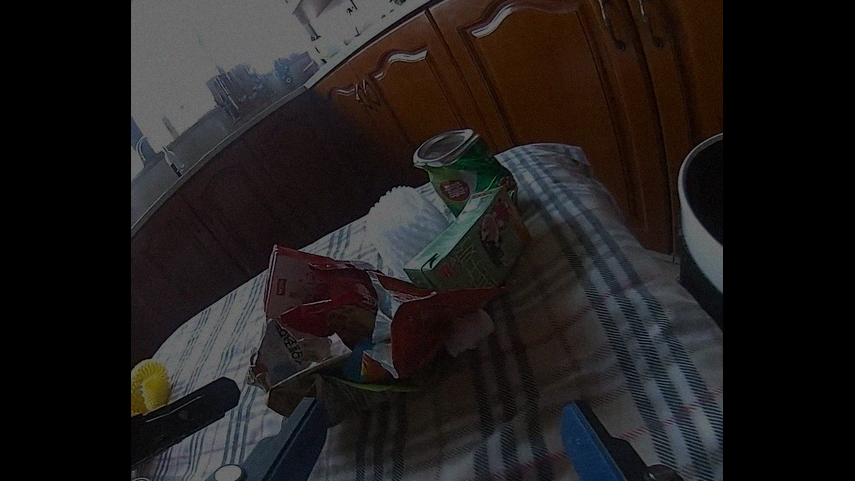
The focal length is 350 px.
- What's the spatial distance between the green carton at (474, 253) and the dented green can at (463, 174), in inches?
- 3.3 in
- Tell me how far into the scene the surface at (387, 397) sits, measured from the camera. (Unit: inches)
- 7.7 in
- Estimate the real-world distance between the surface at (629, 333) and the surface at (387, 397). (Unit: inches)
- 5.7 in
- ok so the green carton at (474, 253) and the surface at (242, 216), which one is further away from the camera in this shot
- the surface at (242, 216)
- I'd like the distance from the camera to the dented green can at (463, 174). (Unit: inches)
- 10.7 in
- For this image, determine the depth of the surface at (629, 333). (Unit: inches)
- 5.8 in
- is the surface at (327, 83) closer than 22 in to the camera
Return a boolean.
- false
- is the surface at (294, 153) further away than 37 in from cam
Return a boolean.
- true
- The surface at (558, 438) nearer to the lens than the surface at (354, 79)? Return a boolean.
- true
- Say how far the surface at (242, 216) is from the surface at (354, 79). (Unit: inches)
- 28.8 in
